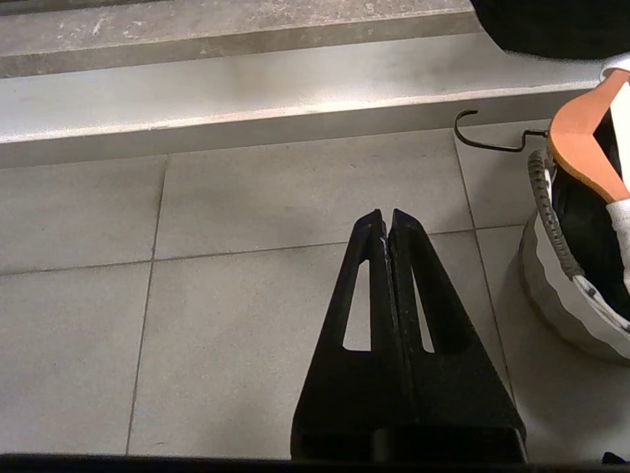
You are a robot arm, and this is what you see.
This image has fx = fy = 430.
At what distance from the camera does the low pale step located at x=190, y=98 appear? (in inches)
31.0 in
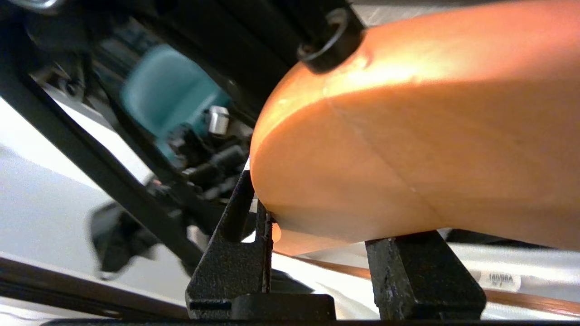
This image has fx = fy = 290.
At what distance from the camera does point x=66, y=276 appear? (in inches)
41.5 in
